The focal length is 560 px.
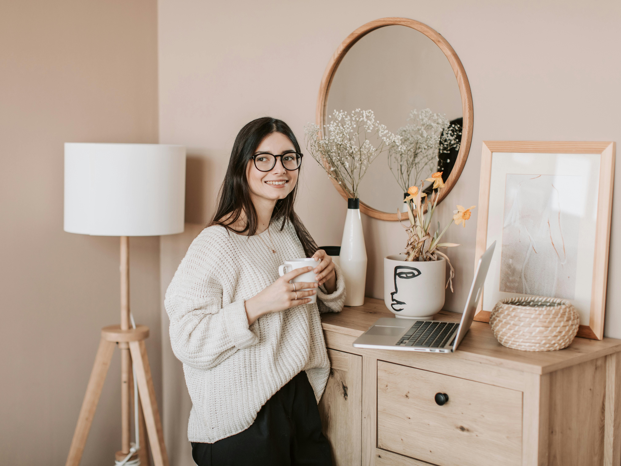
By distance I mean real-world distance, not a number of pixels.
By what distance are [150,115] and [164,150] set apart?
0.53m

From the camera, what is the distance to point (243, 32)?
89.0 inches

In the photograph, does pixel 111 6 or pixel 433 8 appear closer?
pixel 433 8

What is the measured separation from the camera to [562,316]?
1.32 m

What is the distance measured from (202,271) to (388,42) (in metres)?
0.98

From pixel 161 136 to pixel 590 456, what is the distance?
206cm

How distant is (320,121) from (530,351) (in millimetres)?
1078

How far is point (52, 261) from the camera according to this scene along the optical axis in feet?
7.21

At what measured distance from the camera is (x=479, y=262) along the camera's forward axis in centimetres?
128

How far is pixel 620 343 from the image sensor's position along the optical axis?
143cm

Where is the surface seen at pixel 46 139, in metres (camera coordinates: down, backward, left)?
(-0.36, -2.14, 1.01)

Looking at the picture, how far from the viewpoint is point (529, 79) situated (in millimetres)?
1573

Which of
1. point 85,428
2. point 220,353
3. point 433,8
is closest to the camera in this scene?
point 220,353

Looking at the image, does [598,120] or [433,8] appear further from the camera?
[433,8]

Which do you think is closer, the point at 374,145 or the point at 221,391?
the point at 221,391

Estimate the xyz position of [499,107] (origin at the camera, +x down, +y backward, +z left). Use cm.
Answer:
(-36, -164, -54)

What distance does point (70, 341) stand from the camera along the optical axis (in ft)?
7.51

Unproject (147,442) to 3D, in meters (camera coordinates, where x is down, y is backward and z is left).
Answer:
(0.96, -2.58, 0.75)

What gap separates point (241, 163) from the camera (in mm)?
1600

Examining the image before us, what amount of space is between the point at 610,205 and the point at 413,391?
685mm

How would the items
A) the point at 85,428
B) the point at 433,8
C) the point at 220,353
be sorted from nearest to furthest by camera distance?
the point at 220,353 < the point at 433,8 < the point at 85,428

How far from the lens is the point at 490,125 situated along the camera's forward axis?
1.66 metres

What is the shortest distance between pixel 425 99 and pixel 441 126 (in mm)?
103
